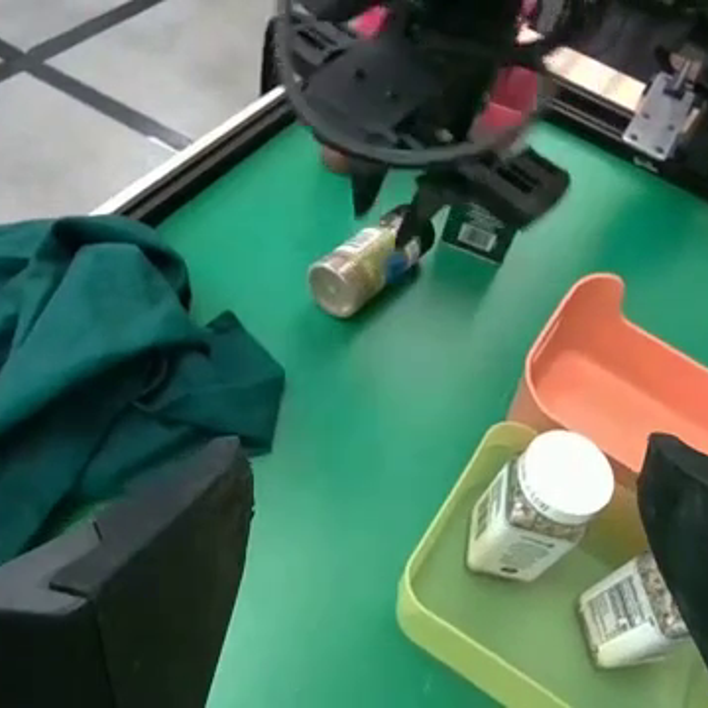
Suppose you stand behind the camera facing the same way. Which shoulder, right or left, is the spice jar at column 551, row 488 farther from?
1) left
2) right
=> 1
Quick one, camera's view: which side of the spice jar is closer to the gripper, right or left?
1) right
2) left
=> 2
